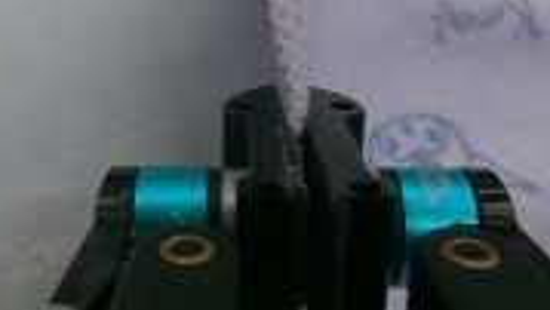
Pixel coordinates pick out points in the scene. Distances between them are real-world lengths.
Going straight from the point at column 210, row 115 to the point at column 66, row 151 covers 2.5 cm.
Out of the point at column 526, row 130 and the point at column 66, row 151, the one further from the camera is the point at column 526, row 130.
Looking through the camera, the point at column 29, row 191 is about 9.8 cm away.
The point at column 213, row 23 has a depth from the camera of 12.4 cm.
The point at column 361, row 16 appears at a camera distance of 12.6 cm.
Along the camera's viewing axis, the point at column 210, row 115 is 11.4 cm out.
The point at column 440, row 133 is at a depth of 11.8 cm.
